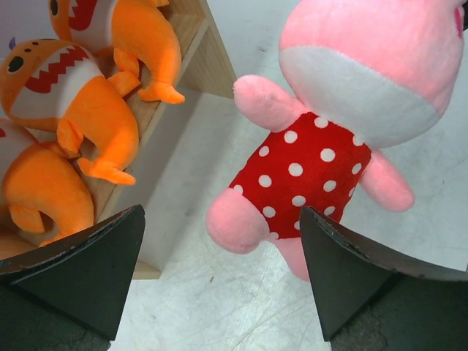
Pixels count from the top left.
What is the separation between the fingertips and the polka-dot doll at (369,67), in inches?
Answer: 3.9 inches
